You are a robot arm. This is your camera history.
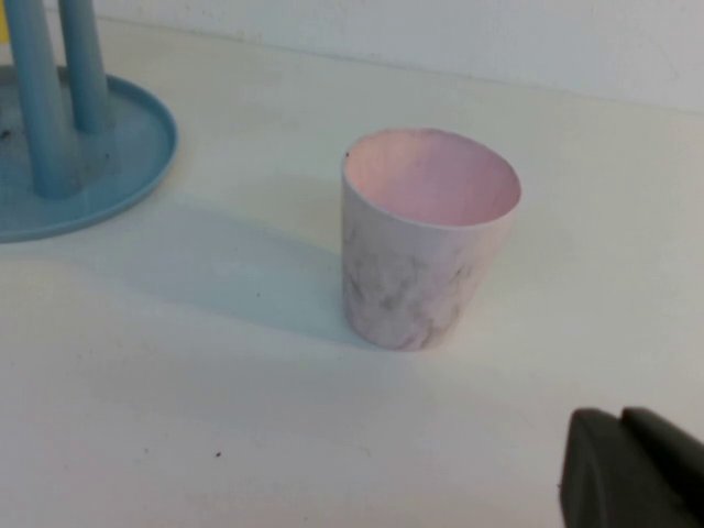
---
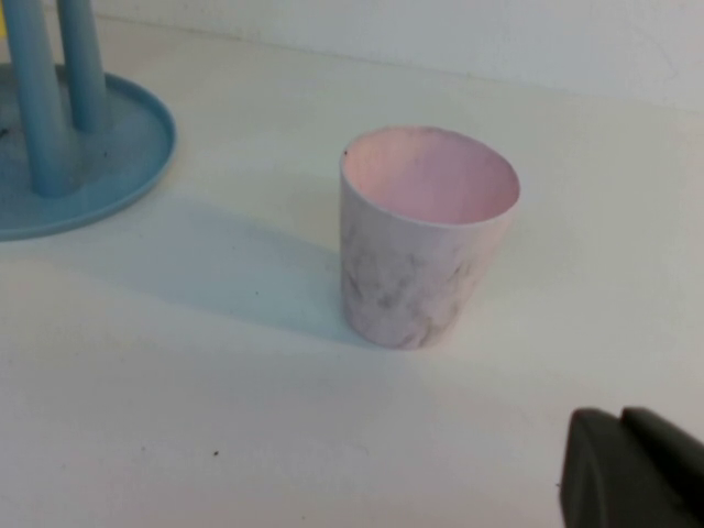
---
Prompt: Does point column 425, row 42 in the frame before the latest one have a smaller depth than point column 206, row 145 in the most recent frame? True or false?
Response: False.

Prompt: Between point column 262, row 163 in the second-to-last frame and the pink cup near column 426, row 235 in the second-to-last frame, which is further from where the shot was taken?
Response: Point column 262, row 163 in the second-to-last frame.

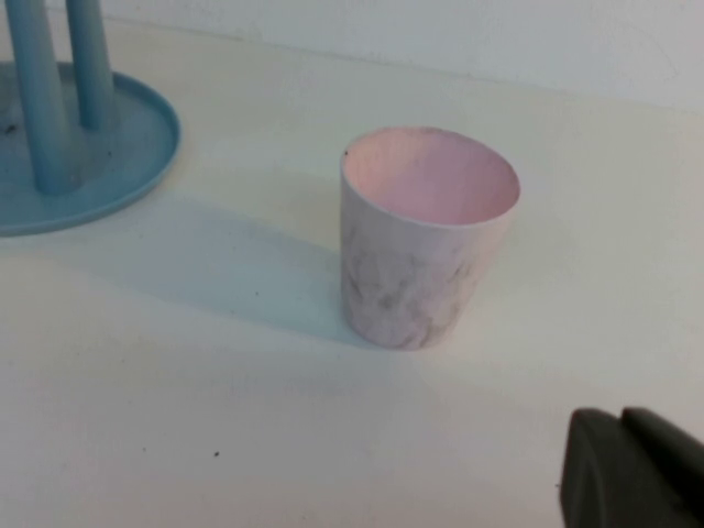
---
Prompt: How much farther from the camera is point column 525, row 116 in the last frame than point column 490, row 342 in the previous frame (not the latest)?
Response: 19.7 cm.

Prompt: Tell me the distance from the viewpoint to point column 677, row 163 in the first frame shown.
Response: 49.3 cm.

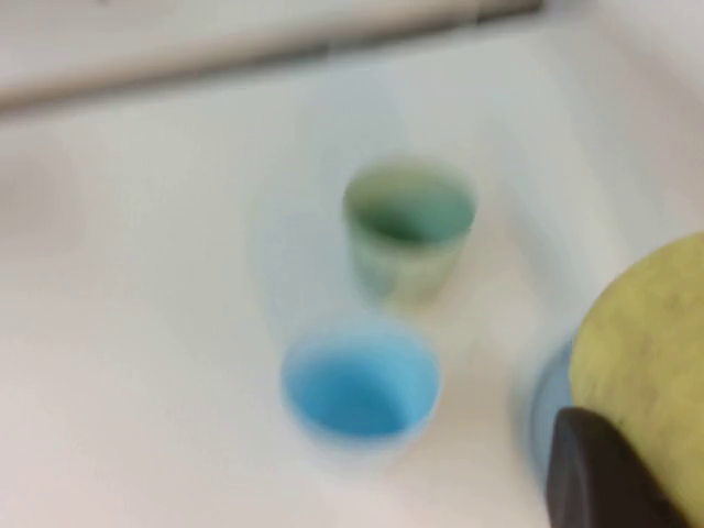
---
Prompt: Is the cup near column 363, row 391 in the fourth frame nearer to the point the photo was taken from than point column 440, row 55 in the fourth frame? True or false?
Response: True.

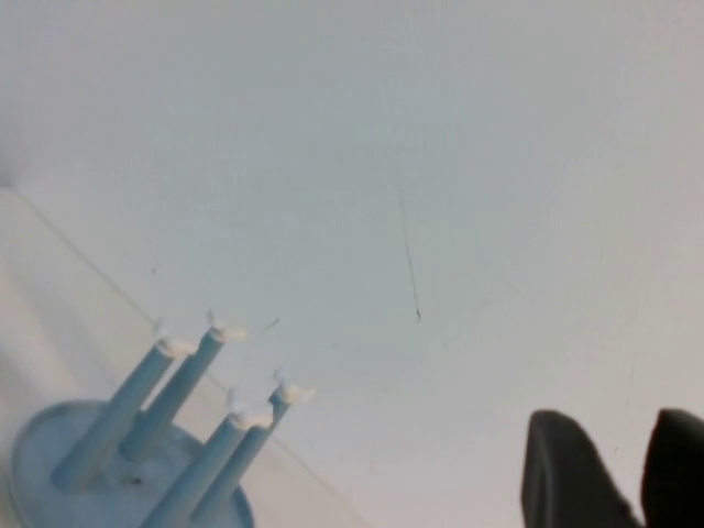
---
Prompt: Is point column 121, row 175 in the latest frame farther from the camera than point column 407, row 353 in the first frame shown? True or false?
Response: True.

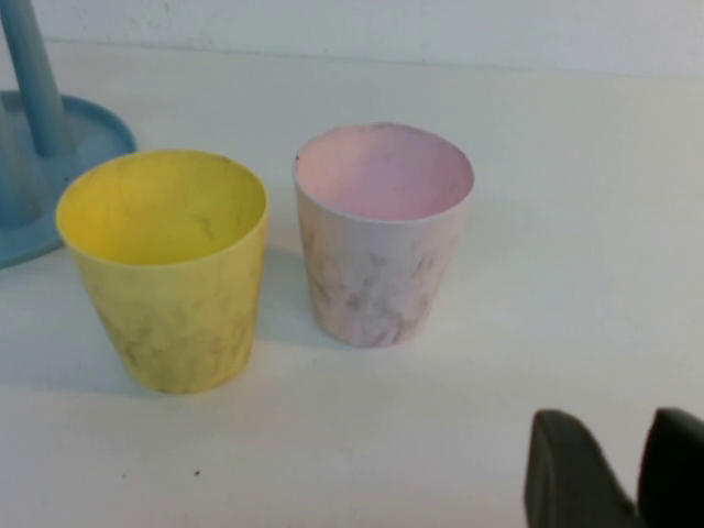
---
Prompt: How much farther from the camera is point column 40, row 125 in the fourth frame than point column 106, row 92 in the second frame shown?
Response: 12.4 cm.

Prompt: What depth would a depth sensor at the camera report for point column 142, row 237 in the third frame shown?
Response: 35.0 cm.

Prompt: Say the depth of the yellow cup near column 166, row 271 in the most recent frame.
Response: 22.5 cm.

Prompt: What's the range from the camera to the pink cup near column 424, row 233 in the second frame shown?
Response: 25.3 cm.

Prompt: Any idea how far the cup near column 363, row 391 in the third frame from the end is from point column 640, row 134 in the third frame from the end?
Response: 34.0 cm.

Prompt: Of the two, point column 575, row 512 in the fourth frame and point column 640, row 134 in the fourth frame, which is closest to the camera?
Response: Point column 575, row 512 in the fourth frame.

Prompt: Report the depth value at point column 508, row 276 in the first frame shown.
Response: 36.6 cm.

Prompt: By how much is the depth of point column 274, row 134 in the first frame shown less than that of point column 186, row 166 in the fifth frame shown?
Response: 22.1 cm.

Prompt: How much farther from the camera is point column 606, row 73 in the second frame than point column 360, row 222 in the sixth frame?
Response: 30.7 cm.

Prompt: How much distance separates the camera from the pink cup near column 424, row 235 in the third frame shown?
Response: 25.3 cm.

